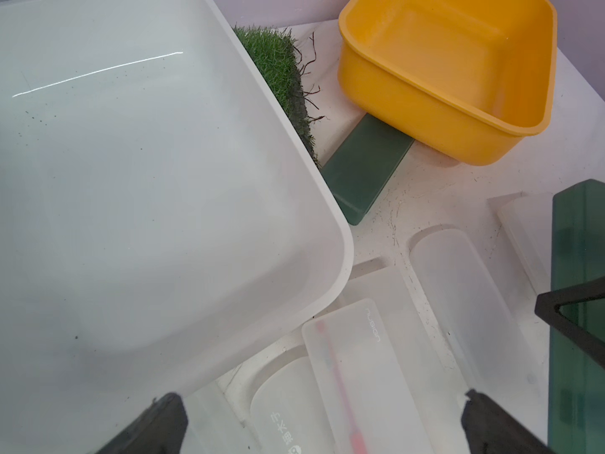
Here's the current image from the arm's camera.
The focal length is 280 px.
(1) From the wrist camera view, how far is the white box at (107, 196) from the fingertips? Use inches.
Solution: It's 11.6 in.
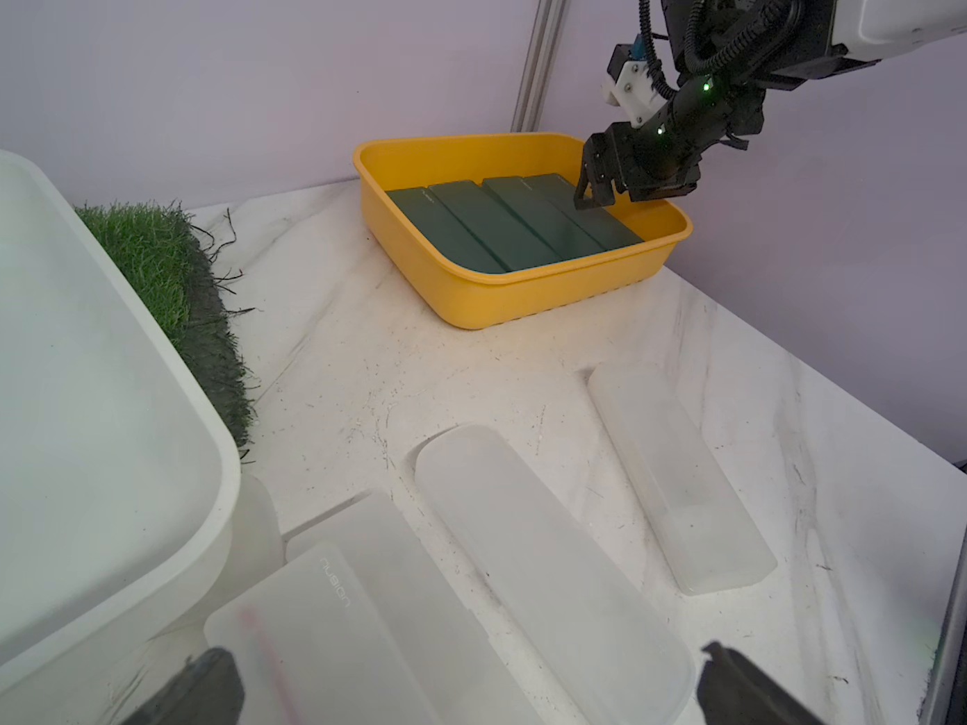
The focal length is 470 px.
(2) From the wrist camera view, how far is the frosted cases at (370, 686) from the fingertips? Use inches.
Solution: It's 5.8 in.
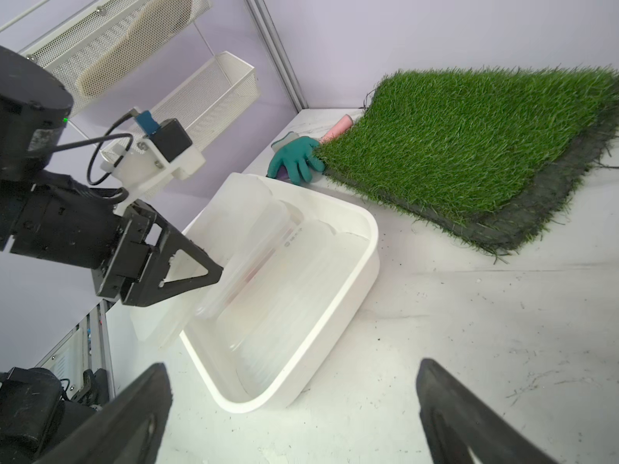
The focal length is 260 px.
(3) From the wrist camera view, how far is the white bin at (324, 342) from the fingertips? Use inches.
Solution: It's 7.2 in.
